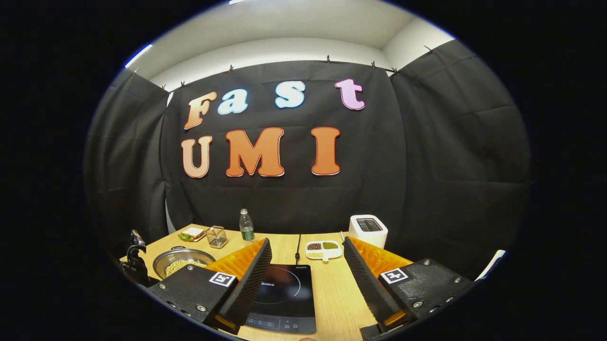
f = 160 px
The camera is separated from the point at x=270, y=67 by 0.859 meters.
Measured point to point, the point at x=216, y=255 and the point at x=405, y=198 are 1.167 meters apart.
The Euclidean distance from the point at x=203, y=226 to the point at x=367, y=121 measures 1.365 meters.
